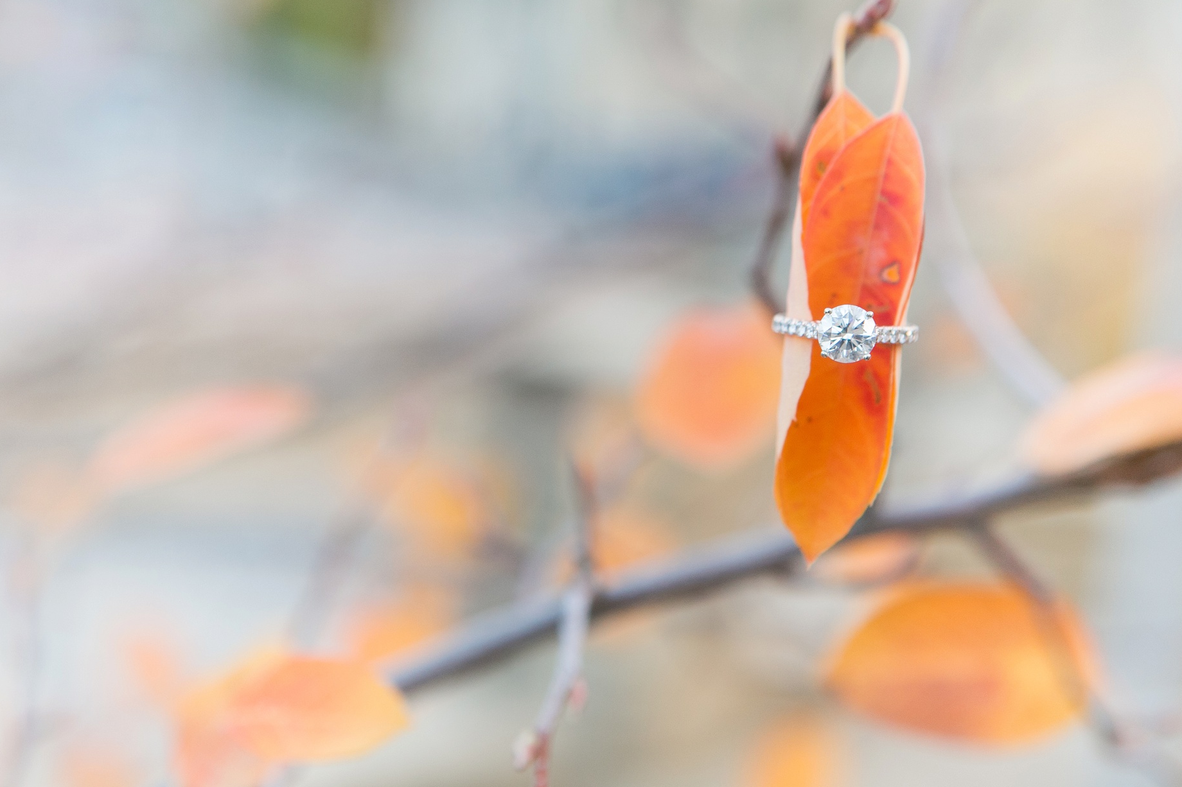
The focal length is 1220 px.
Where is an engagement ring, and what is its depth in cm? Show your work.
Position in the image: (845, 332)
Edges: (770, 325), (916, 337)
Span in the image = sqrt((916 - 770)**2 + (337 - 325)**2) = 146 px
Actual span ~ 1.7 cm
Distance from the camera = focal length * actual span / span in the image = 1220 * 1.7 / 146 = 14.2 cm
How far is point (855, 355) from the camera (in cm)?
14.4
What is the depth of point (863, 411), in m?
0.144
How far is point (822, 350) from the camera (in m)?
0.145
